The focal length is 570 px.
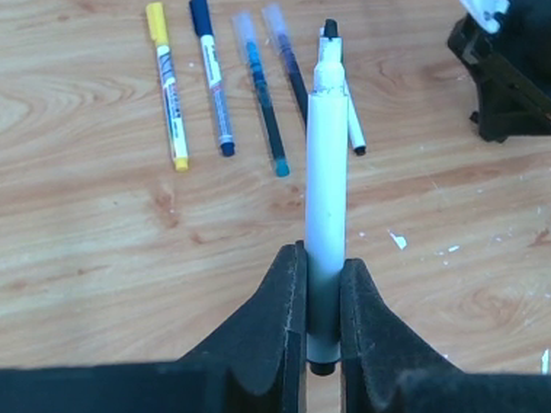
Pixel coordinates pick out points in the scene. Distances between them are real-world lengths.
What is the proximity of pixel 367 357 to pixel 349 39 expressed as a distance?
421mm

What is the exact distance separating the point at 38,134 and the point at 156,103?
0.273 ft

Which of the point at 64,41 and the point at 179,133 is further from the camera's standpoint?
the point at 64,41

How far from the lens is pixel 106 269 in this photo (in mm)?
384

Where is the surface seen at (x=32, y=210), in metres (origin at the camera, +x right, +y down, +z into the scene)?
(-0.160, 0.002, 0.392)

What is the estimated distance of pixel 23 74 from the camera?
42.4cm

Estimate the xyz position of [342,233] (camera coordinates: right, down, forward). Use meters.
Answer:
(0.015, 0.006, 0.127)

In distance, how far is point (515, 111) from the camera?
1.271 ft

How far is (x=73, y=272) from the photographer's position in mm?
381

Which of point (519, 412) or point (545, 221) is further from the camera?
point (545, 221)

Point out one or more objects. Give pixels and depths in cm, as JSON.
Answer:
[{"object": "wooden table", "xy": [29, 218], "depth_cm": 38.9}]

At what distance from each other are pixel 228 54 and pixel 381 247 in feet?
0.628

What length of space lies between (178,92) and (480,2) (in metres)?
0.225

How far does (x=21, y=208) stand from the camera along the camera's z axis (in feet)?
1.283

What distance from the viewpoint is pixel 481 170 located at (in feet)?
1.434

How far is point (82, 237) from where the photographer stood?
38.9 centimetres

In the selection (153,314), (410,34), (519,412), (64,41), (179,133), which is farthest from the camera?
(410,34)

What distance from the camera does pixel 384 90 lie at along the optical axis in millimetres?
453
